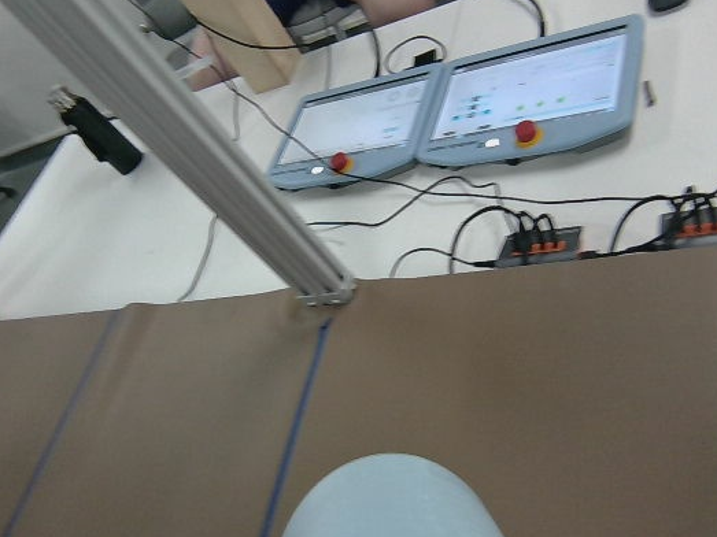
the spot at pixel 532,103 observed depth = 876 millimeters
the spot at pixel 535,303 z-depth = 601 millimeters
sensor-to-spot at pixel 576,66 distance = 874 millimeters
